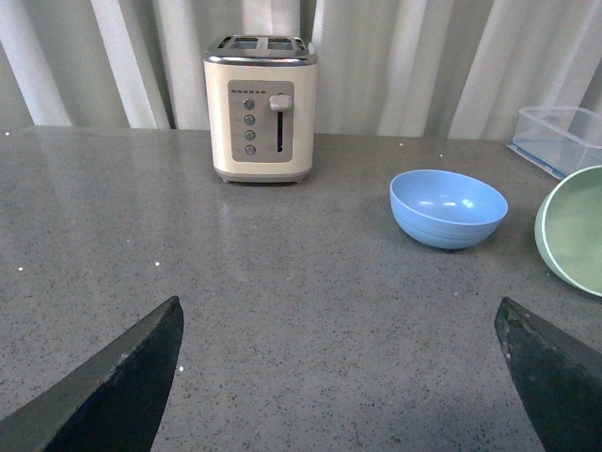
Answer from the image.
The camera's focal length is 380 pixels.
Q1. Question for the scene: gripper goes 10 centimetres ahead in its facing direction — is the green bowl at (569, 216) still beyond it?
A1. yep

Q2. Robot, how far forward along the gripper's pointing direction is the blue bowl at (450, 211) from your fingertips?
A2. 35.8 centimetres

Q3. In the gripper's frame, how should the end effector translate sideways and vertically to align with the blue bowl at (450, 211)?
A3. 18.6 centimetres to the right; 15.2 centimetres down

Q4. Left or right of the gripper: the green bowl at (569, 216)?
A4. right

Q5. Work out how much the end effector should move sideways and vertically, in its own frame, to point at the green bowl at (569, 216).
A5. 29.4 centimetres to the right; 12.4 centimetres down

